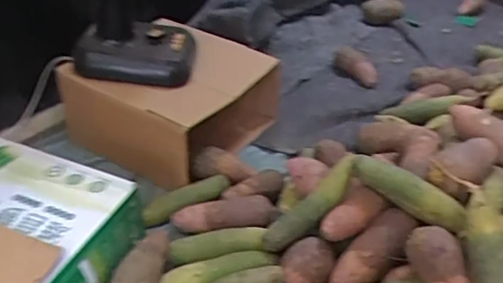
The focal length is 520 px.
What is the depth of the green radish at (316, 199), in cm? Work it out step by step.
Opposite edges: (262, 245), (354, 159)
True size ≈ 21.7 cm
Apparent size = sqrt((354 - 262)^2 + (245 - 159)^2) = 126 px
Distance = focal length * true size / apparent size = 520 * 21.7 / 126 = 89.6 cm
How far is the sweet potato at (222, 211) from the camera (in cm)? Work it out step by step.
Opposite edges: (170, 219), (274, 208)
True size ≈ 18.8 cm
Apparent size = sqrt((274 - 170)^2 + (219 - 208)^2) = 105 px
Distance = focal length * true size / apparent size = 520 * 18.8 / 105 = 93.1 cm
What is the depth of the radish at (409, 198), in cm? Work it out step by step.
Opposite edges: (354, 161), (465, 225)
True size ≈ 20.8 cm
Apparent size = sqrt((465 - 354)^2 + (225 - 161)^2) = 128 px
Distance = focal length * true size / apparent size = 520 * 20.8 / 128 = 84.5 cm
